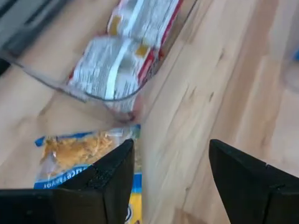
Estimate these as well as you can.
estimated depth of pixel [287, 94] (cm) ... 30
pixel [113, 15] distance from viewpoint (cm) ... 34
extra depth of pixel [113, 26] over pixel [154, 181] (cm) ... 8
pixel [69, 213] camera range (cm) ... 4
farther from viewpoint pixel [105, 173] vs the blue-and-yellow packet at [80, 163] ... blue-and-yellow packet at [80, 163]
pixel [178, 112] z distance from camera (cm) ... 30
